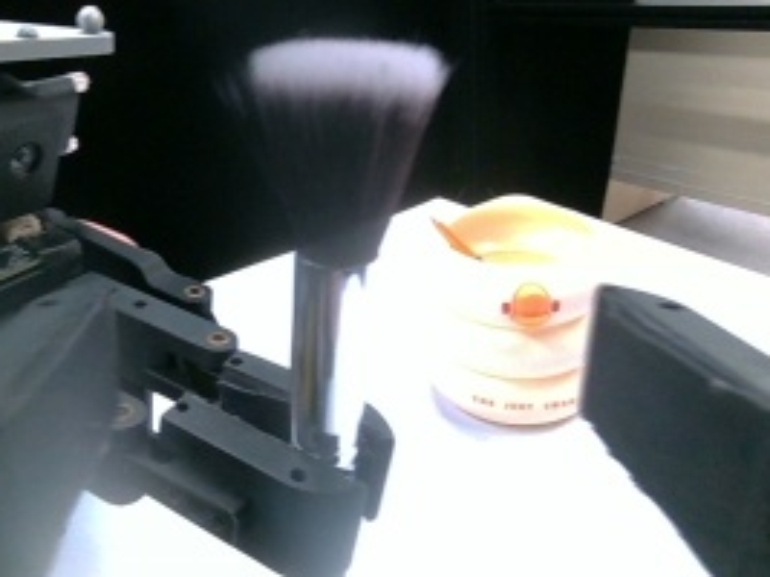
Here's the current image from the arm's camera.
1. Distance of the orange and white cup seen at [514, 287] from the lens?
Relative to the camera, the orange and white cup seen at [514, 287] sits at a depth of 30.0 cm.
